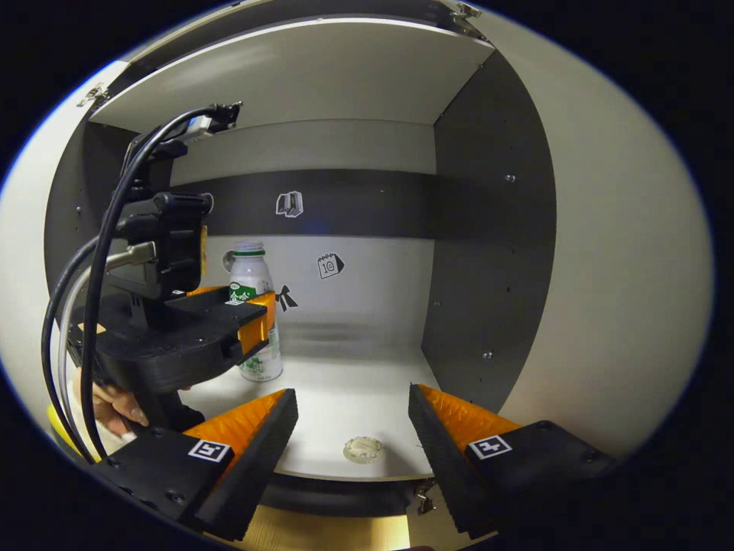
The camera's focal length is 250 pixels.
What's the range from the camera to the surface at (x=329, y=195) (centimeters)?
Close to 32.8 centimeters.
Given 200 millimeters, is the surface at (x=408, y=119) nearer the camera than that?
No
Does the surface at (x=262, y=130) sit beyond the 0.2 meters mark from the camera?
Yes
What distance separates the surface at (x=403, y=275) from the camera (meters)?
Approximately 0.356 meters.
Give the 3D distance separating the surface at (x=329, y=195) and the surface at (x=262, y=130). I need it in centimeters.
~18.0 centimeters
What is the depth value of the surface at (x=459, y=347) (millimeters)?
The depth is 239 millimeters.
